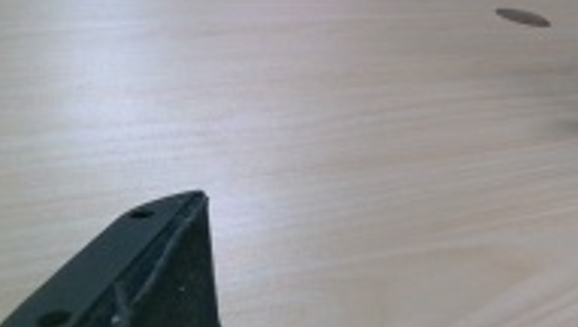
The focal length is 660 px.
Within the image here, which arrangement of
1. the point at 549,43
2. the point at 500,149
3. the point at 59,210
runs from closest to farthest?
the point at 59,210, the point at 500,149, the point at 549,43

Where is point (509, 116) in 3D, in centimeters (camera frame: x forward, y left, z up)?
(34.3, -12.0, 2.6)

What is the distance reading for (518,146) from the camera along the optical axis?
311mm

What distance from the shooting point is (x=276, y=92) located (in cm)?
33.6

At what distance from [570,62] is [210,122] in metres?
0.283

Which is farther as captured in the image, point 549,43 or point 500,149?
point 549,43

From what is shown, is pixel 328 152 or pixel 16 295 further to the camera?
pixel 328 152

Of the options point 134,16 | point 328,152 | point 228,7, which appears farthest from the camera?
point 228,7

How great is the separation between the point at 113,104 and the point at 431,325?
0.584ft

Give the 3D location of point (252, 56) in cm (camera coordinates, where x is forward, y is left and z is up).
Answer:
(37.8, 1.9, 6.0)

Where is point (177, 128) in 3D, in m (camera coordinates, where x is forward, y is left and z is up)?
(0.290, 0.046, 0.015)

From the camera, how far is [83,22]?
1.277 ft

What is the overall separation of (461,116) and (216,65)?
13.2 centimetres

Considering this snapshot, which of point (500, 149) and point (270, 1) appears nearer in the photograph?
point (500, 149)

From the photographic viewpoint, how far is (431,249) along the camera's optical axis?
22.9 cm

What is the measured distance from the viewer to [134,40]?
14.74 inches

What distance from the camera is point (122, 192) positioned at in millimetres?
244

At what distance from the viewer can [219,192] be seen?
249mm

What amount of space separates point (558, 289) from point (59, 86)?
0.759 feet

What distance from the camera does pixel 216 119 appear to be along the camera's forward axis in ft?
0.990

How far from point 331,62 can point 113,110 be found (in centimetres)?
13.6

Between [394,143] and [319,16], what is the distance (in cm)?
18.9

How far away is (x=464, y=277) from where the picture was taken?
21.7 cm
